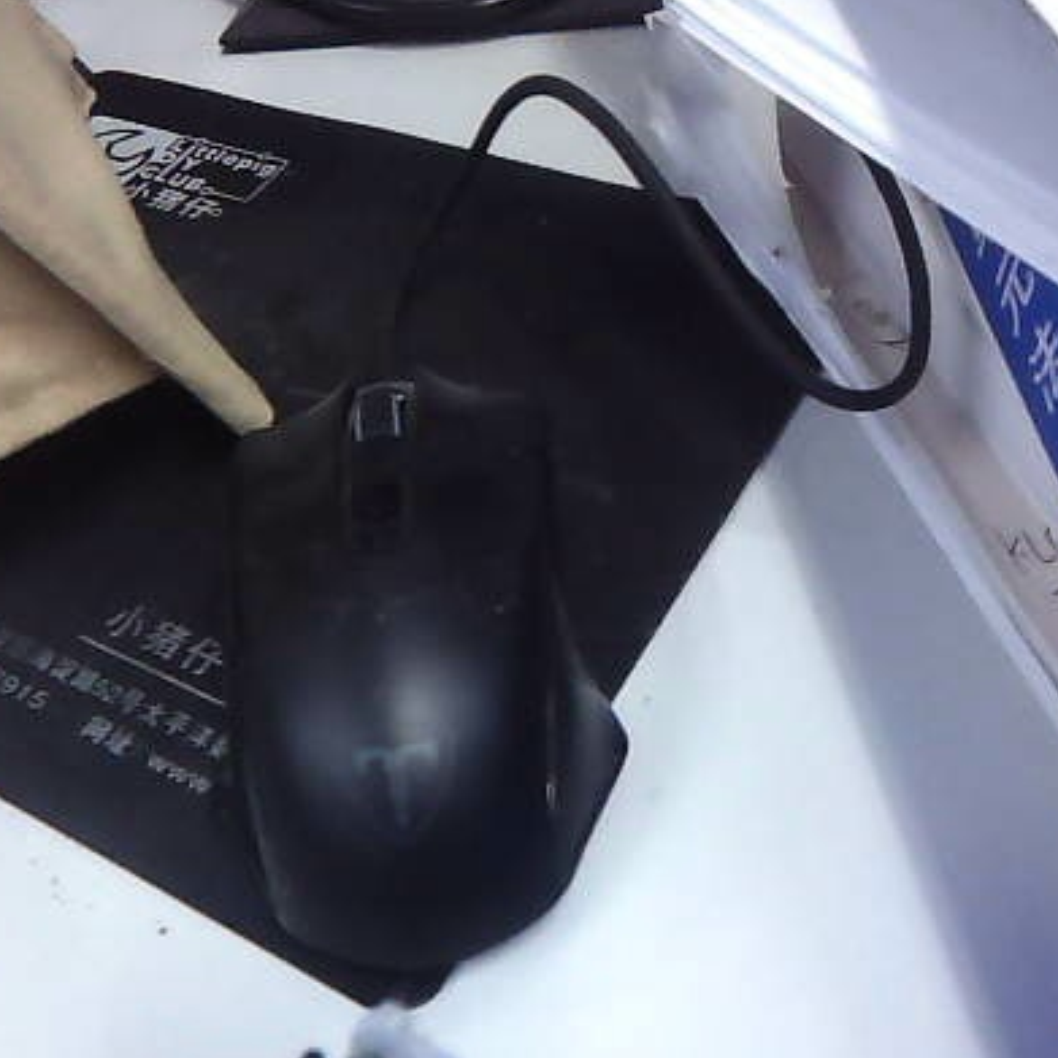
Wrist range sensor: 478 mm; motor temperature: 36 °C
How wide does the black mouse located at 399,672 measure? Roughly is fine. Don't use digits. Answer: Fifty-seven millimetres.
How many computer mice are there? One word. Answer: One
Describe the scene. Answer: A black wired computer mouse sits on a black mat with white printed text, on a white surface. Its cable loops up and to the right, over a clear or pale edge. A tan, pointed shape reaches in from the left.
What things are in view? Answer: Mouse, cable, printed black mat, white surface, tan pointed object
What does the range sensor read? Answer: 478 mm
